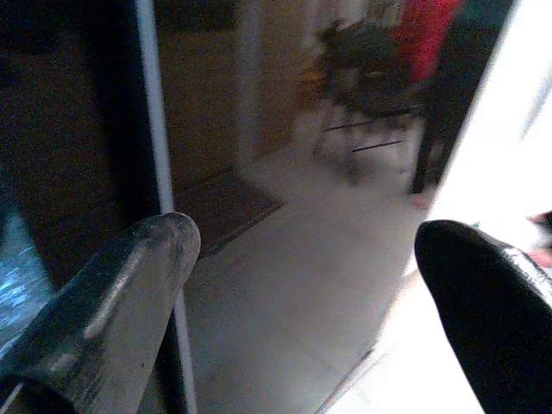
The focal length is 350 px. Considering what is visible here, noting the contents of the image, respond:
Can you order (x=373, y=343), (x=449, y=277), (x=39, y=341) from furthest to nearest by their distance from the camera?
1. (x=373, y=343)
2. (x=449, y=277)
3. (x=39, y=341)

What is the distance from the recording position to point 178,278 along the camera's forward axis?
9.0cm

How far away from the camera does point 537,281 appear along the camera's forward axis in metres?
0.066

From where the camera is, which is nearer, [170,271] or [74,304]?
[74,304]

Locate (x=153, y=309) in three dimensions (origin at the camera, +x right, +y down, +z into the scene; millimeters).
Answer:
(-26, 22, 74)

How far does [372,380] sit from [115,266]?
37.14 inches

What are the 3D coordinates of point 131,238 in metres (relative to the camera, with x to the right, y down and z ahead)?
(-0.031, 0.007, 0.074)

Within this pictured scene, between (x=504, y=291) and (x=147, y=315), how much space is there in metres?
0.073

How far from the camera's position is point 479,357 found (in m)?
0.072

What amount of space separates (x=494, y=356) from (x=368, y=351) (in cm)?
80.4

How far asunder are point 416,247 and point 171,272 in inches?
2.69

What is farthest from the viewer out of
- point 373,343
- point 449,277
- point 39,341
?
point 373,343

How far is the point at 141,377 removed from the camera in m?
0.071

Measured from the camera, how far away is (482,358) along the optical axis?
0.072 m

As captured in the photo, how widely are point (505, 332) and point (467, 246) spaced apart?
1.8 centimetres

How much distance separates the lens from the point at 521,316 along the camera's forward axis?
67mm

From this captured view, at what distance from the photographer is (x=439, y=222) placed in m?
0.092

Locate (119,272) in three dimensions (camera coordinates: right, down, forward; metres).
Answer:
(-0.029, 0.013, 0.064)

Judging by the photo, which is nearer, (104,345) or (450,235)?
(104,345)

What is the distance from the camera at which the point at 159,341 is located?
8.1cm

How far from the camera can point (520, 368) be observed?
65 mm

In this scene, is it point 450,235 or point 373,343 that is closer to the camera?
point 450,235
